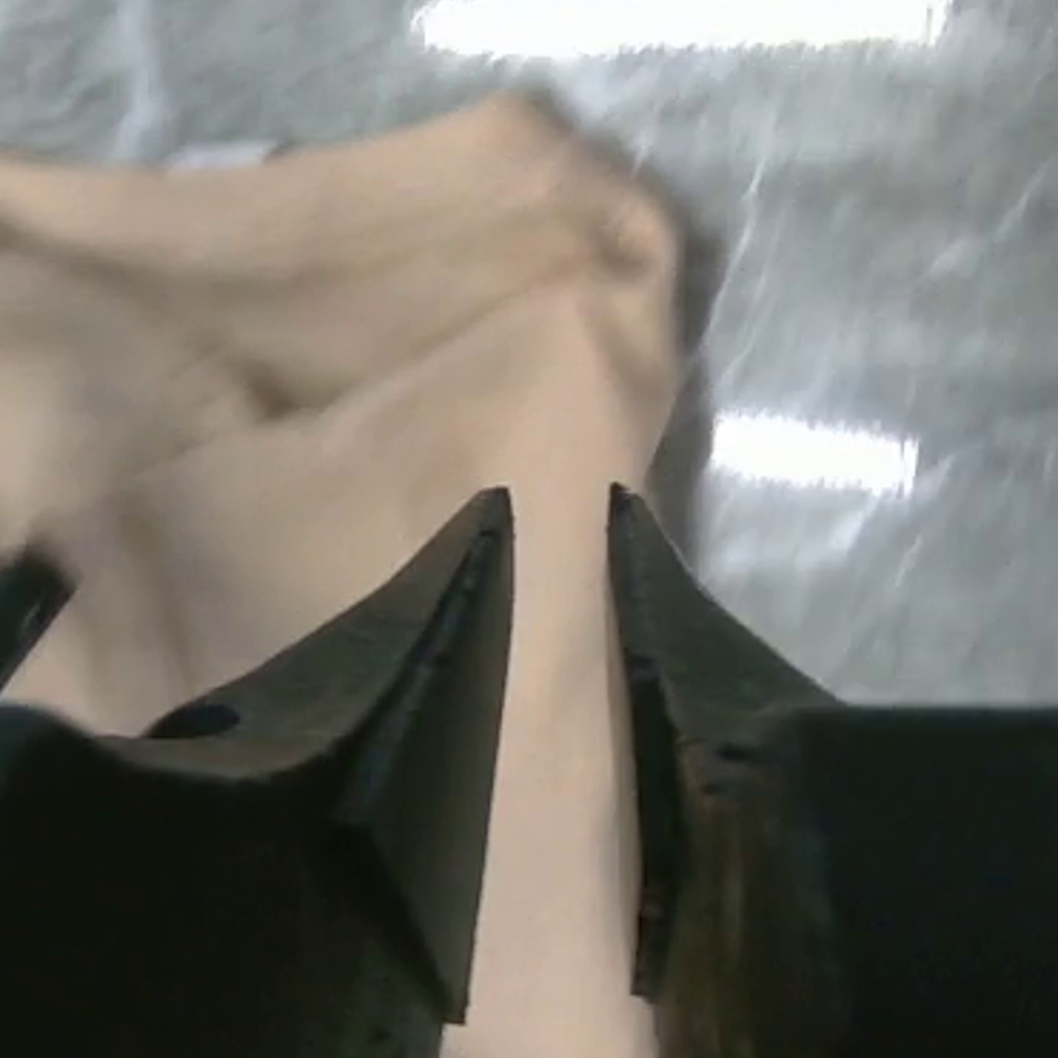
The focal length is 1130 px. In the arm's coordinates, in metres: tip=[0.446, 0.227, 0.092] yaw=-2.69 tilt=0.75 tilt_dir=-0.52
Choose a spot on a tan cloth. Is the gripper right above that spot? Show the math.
Tan cloth: at (226, 386)
Spot straight below the gripper: (762, 375)
Gap right in the image: about -0.140 m
Gap up in the image: about -0.020 m
Image right, in the arm's axes = (cos(yaw), sin(yaw)) = (cos(-2.69), sin(-2.69)) = (-0.900, -0.436)
Image up, in the arm's axes = (-sin(yaw), cos(yaw)) = (0.436, -0.900)
Move = gap right * image right + gap up * image up = -0.140 * (-0.900, -0.436) + (-0.020) * (0.436, -0.900) = (0.117, 0.079) m
New position = tip + move = (0.446, 0.227) + (0.117, 0.079) = (0.563, 0.306) m
Distance to move = sqrt(0.117^2 + 0.079^2) = 0.141 m
Lined up (within 0.02 m)? 0.141 >= 0.02, so no
